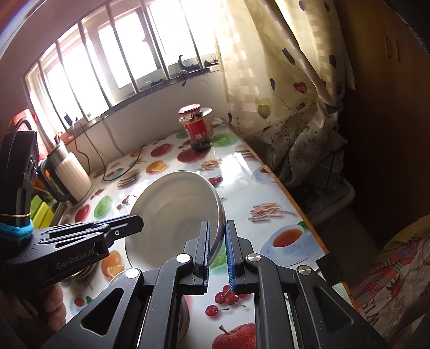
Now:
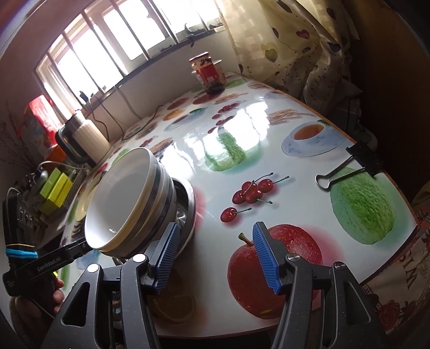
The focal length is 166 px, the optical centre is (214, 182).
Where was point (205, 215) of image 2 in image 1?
[193, 309]
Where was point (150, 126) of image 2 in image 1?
[133, 174]
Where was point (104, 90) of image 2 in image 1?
[89, 118]
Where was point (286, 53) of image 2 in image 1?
[279, 110]
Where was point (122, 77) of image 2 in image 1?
[108, 107]
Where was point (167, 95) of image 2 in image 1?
[151, 134]
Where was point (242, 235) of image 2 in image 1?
[221, 327]
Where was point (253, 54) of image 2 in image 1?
[245, 105]
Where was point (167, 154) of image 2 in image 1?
hidden
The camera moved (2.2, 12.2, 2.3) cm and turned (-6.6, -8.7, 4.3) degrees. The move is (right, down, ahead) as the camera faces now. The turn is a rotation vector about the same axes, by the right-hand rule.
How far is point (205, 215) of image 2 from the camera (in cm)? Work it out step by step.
In image 1: (193, 309)
Lens distortion: too large to triangulate
Estimated depth ≈ 18.7 cm
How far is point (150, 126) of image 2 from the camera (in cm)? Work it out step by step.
In image 1: (133, 174)
Lens distortion: too large to triangulate
Estimated depth ≈ 51.4 cm
